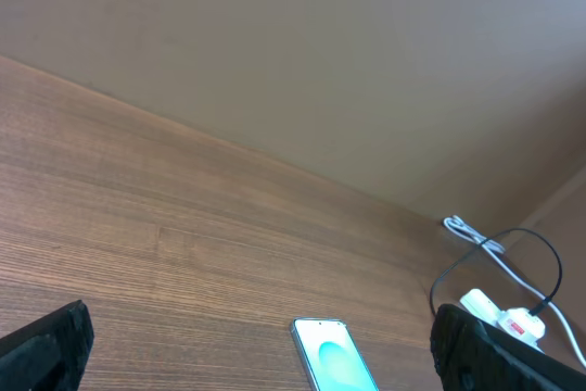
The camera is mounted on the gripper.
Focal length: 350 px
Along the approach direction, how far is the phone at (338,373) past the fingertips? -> Still 0.147 m.
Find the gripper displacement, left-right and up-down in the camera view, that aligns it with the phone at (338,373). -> 0.065 m to the right and 0.215 m down to line up with the phone at (338,373).
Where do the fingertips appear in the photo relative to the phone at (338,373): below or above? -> The fingertips appear above the phone at (338,373) in the photo.
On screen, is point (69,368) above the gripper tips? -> No.
